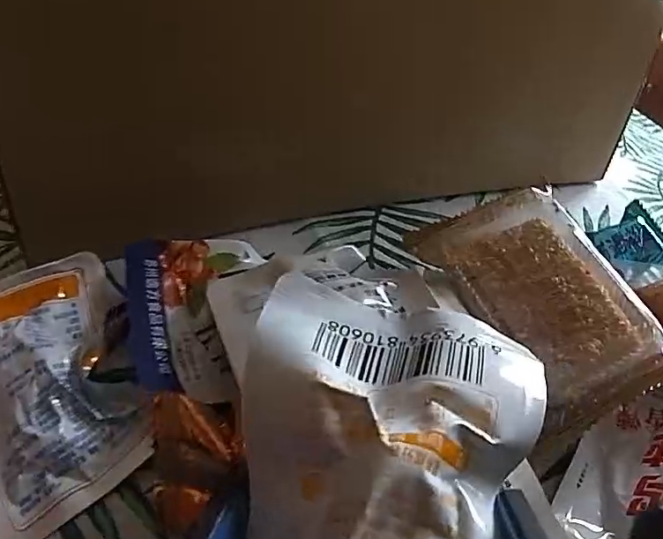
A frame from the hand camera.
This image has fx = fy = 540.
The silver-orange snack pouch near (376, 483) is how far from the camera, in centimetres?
Looks like 9.0 cm.
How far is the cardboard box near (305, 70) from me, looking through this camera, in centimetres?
17.8 cm.
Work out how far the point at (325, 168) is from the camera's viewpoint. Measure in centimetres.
The depth is 21.2 cm.
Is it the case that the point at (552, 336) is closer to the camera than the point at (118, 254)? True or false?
true
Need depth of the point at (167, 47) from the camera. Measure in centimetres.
15.2 cm, roughly.
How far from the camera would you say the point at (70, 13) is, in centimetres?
I'd say 13.1 cm.
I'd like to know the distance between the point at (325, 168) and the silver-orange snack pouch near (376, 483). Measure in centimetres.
14.5 cm
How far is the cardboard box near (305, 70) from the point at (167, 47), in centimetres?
4.8 cm
